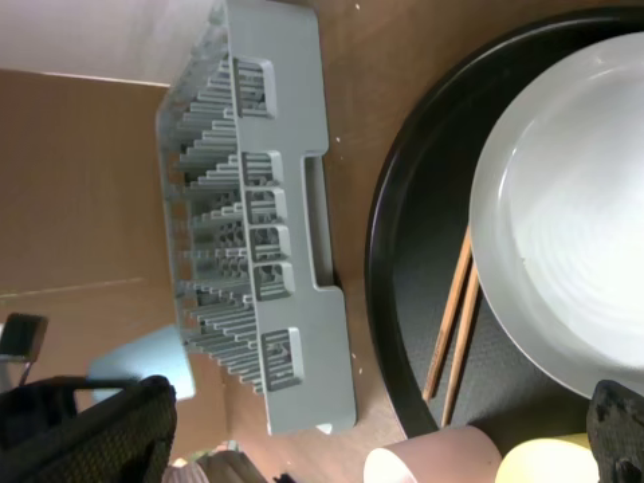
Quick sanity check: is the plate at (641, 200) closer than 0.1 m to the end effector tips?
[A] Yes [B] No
[B] No
